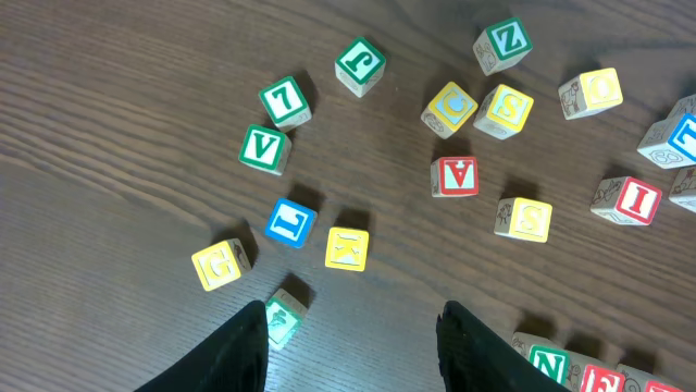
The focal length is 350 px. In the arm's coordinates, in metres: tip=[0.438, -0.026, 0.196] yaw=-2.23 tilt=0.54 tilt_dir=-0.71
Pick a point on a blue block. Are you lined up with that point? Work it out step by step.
Blue block: at (290, 222)
Where the gripper would land: (342, 261)
Offset right in the picture ≈ -0.038 m
Offset up in the picture ≈ 0.028 m
Picture right, in the arm's axes = (cos(yaw), sin(yaw)) = (cos(-2.23), sin(-2.23)) = (-0.612, -0.790)
Picture up, in the arm's axes = (-sin(yaw), cos(yaw)) = (0.790, -0.612)
Move = offset right · picture right + offset up · picture up = -0.038 · (-0.612, -0.790) + 0.028 · (0.790, -0.612) = (0.045, 0.013) m
Goal = tip + move = (0.438, -0.026) + (0.045, 0.013) = (0.483, -0.013) m
Distance to move = √(0.045² + 0.013²) = 0.047 m
Lined up (within 0.02 m)? 0.047 ≥ 0.02, so no
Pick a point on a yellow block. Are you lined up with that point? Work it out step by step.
Yellow block: at (349, 240)
Where the gripper would land: (342, 261)
Offset right in the picture ≈ 0.006 m
Offset up in the picture ≈ 0.016 m
Picture right, in the arm's axes = (cos(yaw), sin(yaw)) = (cos(-2.23), sin(-2.23)) = (-0.612, -0.790)
Picture up, in the arm's axes = (-sin(yaw), cos(yaw)) = (0.790, -0.612)
Move = offset right · picture right + offset up · picture up = 0.006 · (-0.612, -0.790) + 0.016 · (0.790, -0.612) = (0.009, -0.015) m
Goal = tip + move = (0.438, -0.026) + (0.009, -0.015) = (0.447, -0.041) m
Distance to move = √(0.009² + (-0.015)²) = 0.017 m
Lined up (within 0.02 m)? 0.017 < 0.02, so yes
